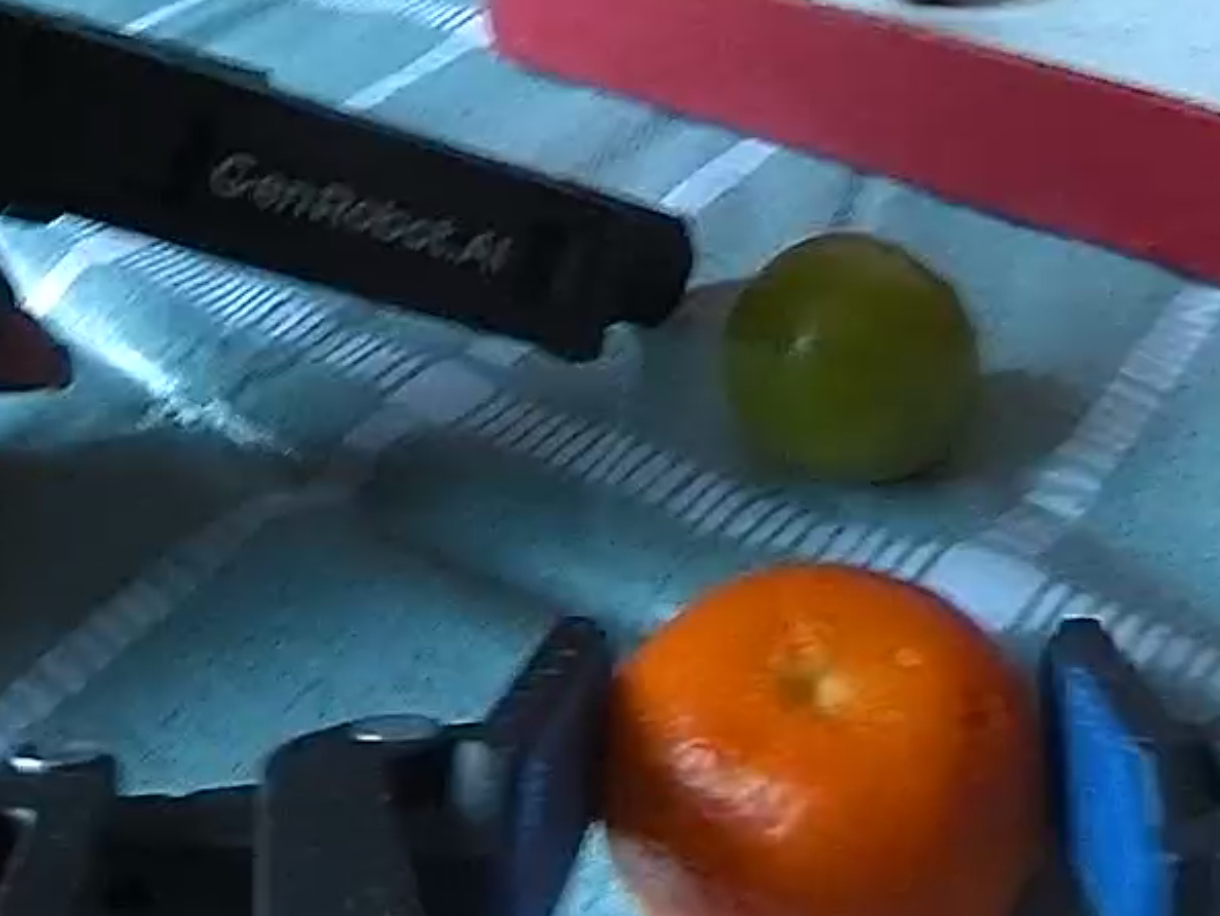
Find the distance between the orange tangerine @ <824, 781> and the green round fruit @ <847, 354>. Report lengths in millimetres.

About 72mm

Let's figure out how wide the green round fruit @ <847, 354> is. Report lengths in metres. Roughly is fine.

About 0.03m

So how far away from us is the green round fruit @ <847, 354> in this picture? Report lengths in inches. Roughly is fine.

About 8in

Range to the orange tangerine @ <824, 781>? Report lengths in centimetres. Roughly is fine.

About 13cm

